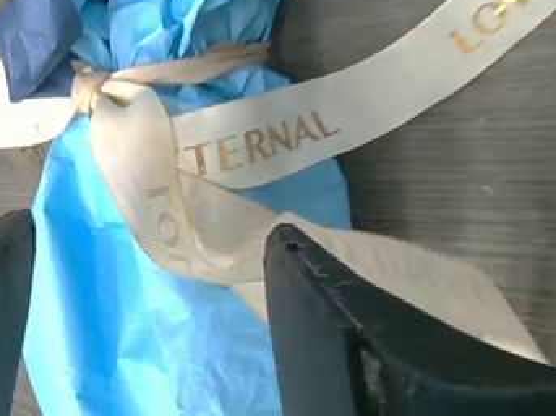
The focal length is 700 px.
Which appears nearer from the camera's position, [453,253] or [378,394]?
[378,394]

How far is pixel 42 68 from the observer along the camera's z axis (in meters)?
0.190

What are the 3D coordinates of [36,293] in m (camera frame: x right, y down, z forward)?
(-0.087, 0.031, 0.243)

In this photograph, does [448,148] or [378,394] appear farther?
[448,148]

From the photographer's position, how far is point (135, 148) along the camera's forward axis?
19.4 centimetres

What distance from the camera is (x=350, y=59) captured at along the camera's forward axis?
0.252 meters

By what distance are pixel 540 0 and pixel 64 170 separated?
0.155m

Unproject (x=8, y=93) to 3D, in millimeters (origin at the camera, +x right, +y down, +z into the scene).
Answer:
(-80, -34, 198)

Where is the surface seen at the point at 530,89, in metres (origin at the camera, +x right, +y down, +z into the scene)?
(0.073, -0.035, 0.219)

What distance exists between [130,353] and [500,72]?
0.146 metres

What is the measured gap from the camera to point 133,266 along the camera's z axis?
21.5 cm

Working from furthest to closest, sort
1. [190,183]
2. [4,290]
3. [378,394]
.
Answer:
1. [190,183]
2. [4,290]
3. [378,394]

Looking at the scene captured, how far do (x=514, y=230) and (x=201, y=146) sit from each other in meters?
0.099

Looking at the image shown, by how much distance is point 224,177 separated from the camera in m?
0.205

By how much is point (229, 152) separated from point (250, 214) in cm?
1.9

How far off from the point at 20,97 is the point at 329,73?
112mm

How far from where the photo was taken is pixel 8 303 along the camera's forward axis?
12.4 cm

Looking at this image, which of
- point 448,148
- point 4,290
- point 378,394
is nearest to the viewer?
point 378,394

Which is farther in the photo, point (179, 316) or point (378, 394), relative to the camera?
point (179, 316)

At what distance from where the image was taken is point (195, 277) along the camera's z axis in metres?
0.196

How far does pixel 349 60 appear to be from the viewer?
0.252m

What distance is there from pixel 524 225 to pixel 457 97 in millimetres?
44

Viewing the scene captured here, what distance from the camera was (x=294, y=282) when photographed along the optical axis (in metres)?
0.122
